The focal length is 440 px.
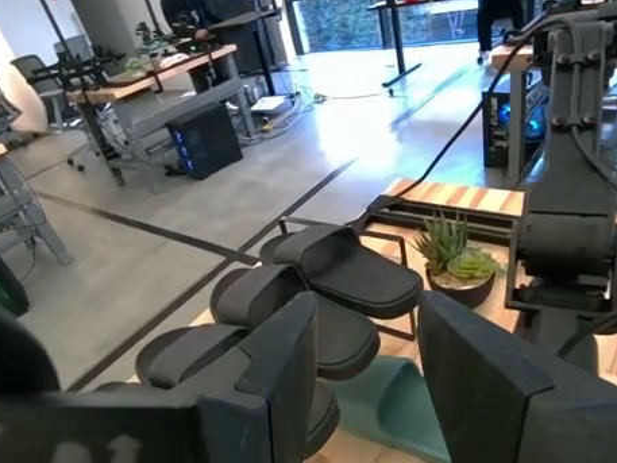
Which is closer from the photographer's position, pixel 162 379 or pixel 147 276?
pixel 162 379

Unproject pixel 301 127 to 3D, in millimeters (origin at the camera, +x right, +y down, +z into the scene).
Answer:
(-58, -963, 4075)

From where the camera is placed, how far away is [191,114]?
3514 millimetres

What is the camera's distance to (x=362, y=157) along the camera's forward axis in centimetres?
320.3

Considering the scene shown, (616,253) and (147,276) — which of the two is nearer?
(616,253)

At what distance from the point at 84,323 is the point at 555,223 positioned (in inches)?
94.04

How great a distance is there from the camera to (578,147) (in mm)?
338

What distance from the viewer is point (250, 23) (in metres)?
4.351

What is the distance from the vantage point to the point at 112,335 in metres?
2.112

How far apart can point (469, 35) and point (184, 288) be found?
13.307ft

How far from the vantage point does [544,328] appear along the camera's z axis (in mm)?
298

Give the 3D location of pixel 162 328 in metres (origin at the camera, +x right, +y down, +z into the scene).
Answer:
(-0.679, 0.455, 2.070)

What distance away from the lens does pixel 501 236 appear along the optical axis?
0.765 m

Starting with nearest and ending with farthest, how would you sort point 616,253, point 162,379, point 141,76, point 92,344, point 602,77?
1. point 616,253
2. point 602,77
3. point 162,379
4. point 92,344
5. point 141,76

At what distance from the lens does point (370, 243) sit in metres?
0.864

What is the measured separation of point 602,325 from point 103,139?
155.09 inches

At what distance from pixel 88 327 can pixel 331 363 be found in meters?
2.148

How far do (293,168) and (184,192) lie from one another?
0.869 metres

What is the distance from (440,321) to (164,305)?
2285 millimetres

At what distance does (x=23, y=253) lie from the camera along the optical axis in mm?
2969

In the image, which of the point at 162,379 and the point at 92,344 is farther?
the point at 92,344

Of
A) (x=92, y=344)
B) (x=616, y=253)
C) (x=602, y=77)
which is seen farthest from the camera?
(x=92, y=344)

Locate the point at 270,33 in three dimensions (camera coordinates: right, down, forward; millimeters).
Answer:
(-410, -2178, 4826)
